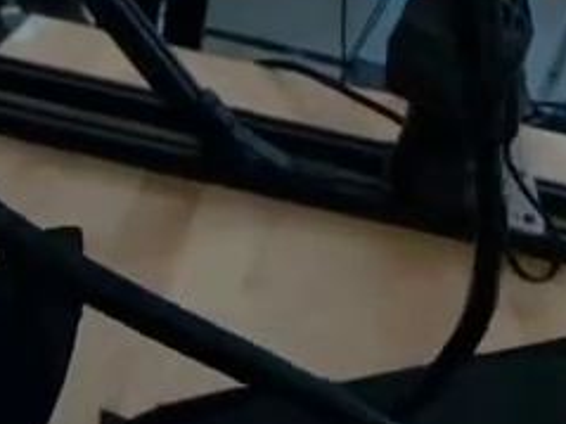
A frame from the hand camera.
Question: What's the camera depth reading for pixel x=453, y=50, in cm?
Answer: Depth: 46.4 cm.

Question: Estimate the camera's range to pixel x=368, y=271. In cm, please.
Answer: The depth is 49.6 cm.

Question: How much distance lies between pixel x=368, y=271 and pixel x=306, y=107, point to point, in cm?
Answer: Around 17.5 cm.

